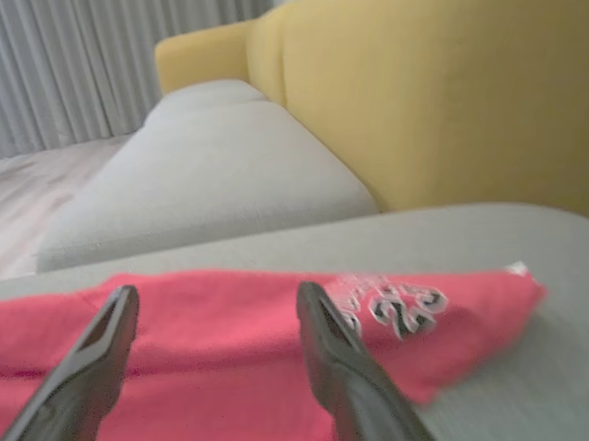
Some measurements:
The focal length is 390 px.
Comparing point <21, 132> and point <520, 236>, the more distant object is point <21, 132>.
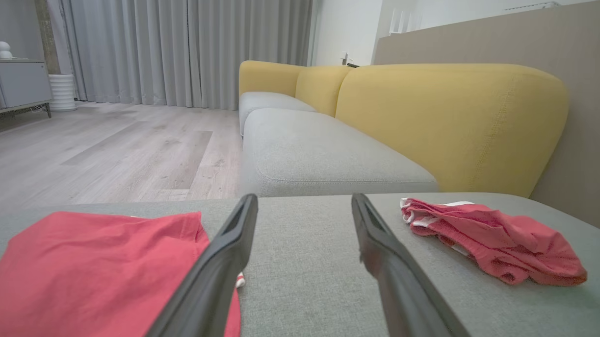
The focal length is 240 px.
Comparing point <82, 187> and point <216, 6>, the more distant object is point <216, 6>.
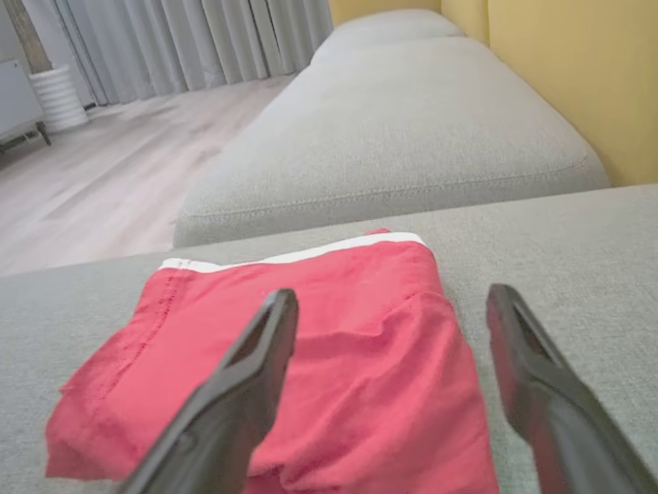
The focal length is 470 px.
Comparing point <161, 33> and point <611, 49>, the more distant object is point <161, 33>.
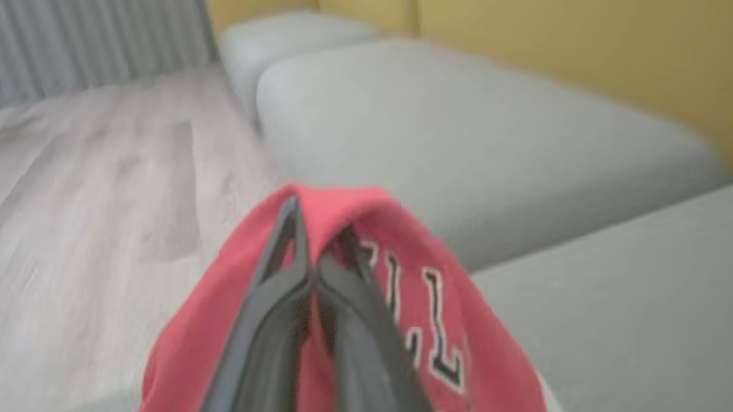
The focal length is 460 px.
Comparing point <499, 273> and point <307, 85>, the more distant object is point <307, 85>.
